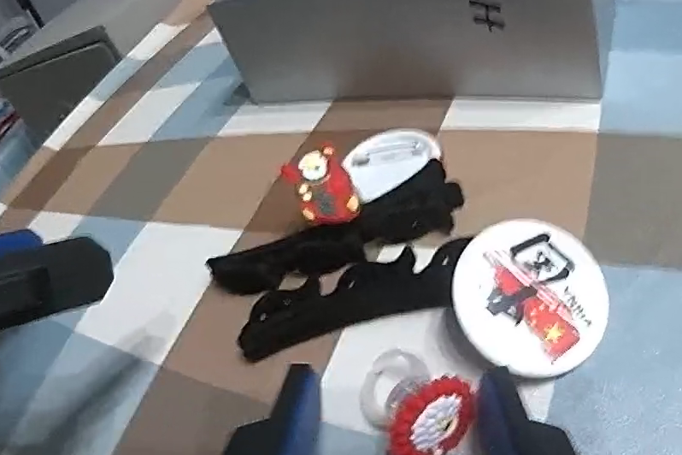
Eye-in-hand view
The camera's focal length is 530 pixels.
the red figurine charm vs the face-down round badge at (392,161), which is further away face-down round badge
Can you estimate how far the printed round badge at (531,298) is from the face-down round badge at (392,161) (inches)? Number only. 3.6
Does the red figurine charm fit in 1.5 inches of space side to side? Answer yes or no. yes
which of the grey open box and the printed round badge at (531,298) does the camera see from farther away grey open box
